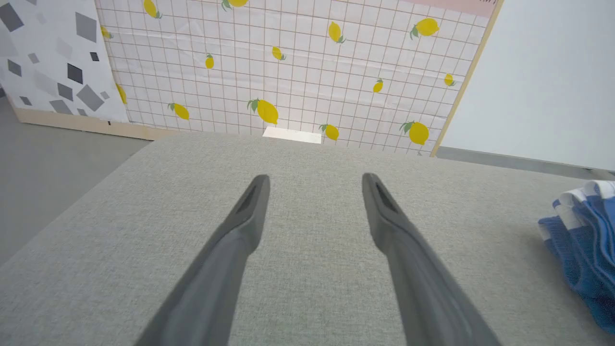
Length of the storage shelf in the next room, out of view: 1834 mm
Input: distance camera the spot at 375,315
In cm, please. A rough figure will do.
Output: Around 18 centimetres.
Input: Along the viewing direction, how far away is the spot at 196,105, in cm? A rough figure will do.
Output: Around 92 centimetres.
Input: I'd like the distance from the camera to the spot at 528,168. In cm, please. A rough figure will do.
Output: Around 117 centimetres.
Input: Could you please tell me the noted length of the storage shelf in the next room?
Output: The storage shelf in the next room is noted as 1834 mm long.
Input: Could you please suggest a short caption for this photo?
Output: Gripper over a grey tabletop
Input: Say which is nearer to the lens: the lemon-patterned panel at 288,63 or the spot at 338,279.
Output: The spot at 338,279.
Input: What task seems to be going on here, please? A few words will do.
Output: Possibly handling the folded cloth
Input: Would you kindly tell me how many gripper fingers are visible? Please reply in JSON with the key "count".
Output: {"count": 2}
